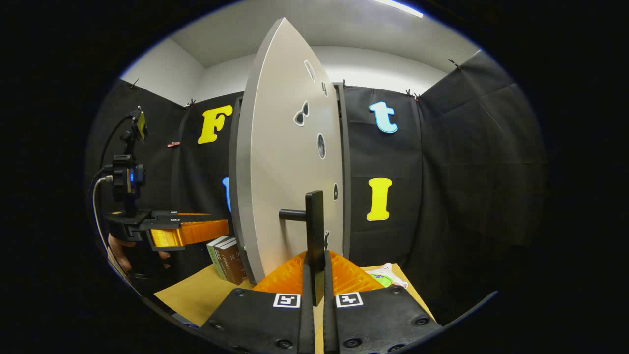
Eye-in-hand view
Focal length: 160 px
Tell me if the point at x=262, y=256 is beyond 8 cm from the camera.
yes
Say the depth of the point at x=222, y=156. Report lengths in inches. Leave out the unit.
34
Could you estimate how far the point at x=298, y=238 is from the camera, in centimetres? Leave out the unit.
17
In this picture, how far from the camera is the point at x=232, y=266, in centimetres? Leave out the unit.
57
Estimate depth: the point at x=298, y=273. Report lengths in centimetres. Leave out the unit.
10
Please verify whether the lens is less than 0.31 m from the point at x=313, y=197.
yes
